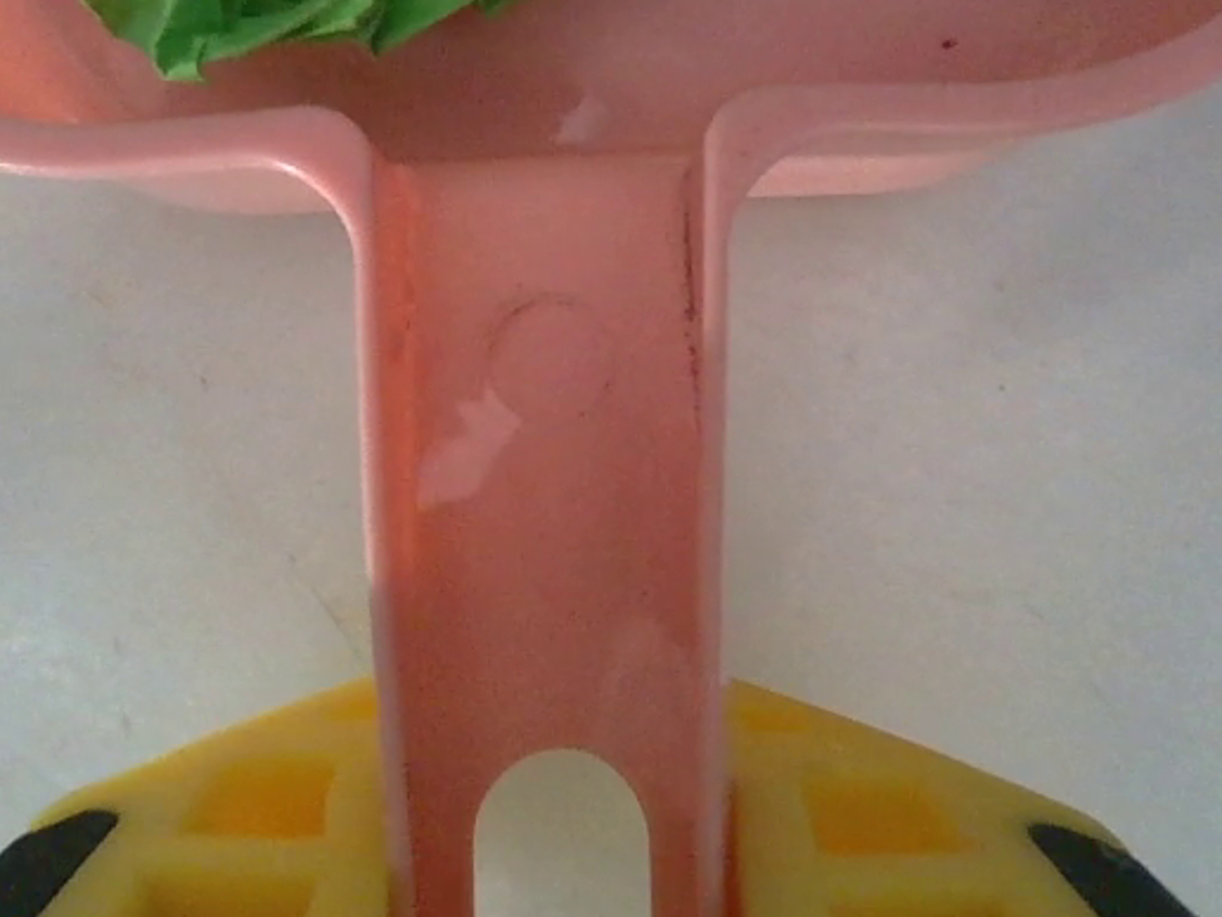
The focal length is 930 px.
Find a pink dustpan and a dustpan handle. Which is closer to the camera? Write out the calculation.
Pink dustpan: at (827, 3), depth ≈ 10.4 cm
Dustpan handle: at (543, 299), depth ≈ 6.9 cm
Depths: 6.9 < 10.4
Closer to the camera: dustpan handle
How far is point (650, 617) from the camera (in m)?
0.069
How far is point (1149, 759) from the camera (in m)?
0.106
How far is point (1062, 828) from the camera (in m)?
0.061
